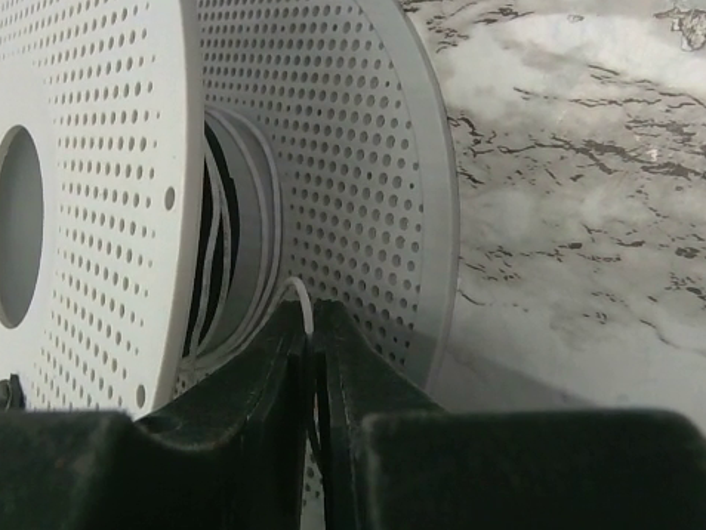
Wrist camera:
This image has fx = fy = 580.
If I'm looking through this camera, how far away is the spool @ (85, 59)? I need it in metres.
0.117
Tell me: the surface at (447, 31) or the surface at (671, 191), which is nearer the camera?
surface at (671, 191)
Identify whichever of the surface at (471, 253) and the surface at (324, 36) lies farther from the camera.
surface at (324, 36)
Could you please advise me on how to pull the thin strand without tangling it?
Gently, with slow and steady tension.
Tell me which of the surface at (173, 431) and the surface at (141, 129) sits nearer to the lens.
surface at (173, 431)
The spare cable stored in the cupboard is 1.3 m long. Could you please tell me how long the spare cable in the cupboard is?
1.3 m
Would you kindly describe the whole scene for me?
A pale spool with perforated side discs sits on a white and grey surface with dark, marble-like veining. A few loops of thin, light strand are wound around its core. In the foreground, the dark jaws of a gripper are close to the strand's loose end.
